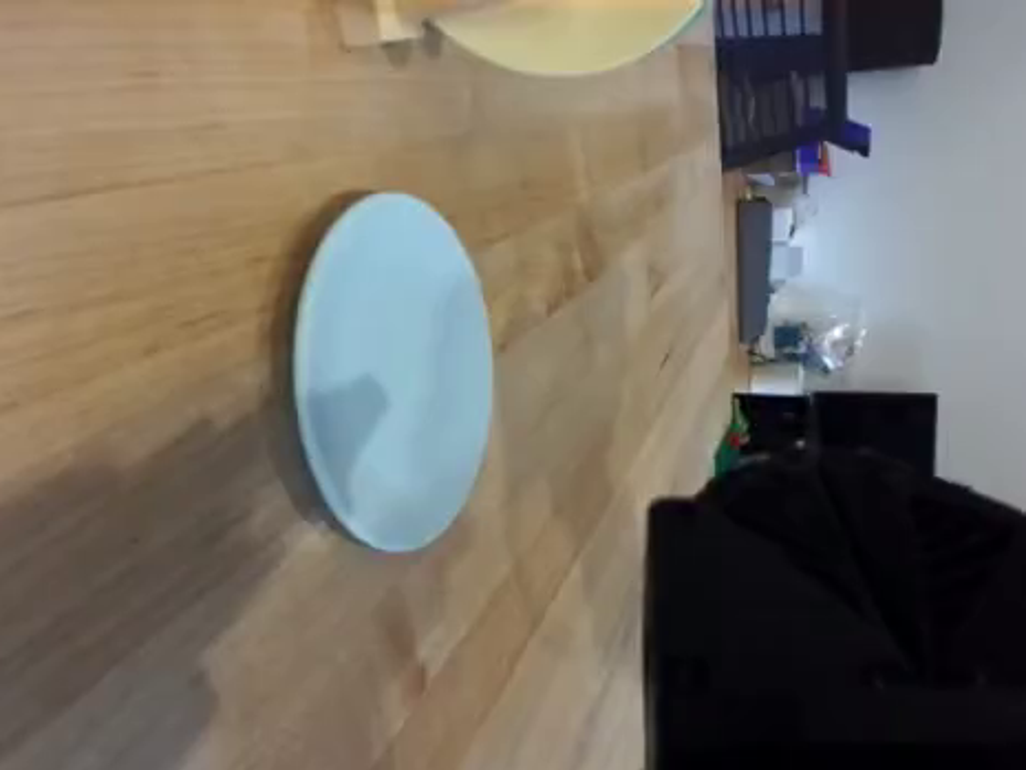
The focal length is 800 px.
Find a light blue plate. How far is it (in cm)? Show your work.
Position in the image: (391, 318)
Edges: (392, 195), (392, 550)
Apparent size = 550 - 195 = 355 px
True size ≈ 11.1 cm
Distance from the camera = focal length · true size / apparent size = 800 · 11.1 / 355 = 25.0 cm
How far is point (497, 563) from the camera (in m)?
0.345
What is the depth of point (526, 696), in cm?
37.5
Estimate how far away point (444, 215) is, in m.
0.300
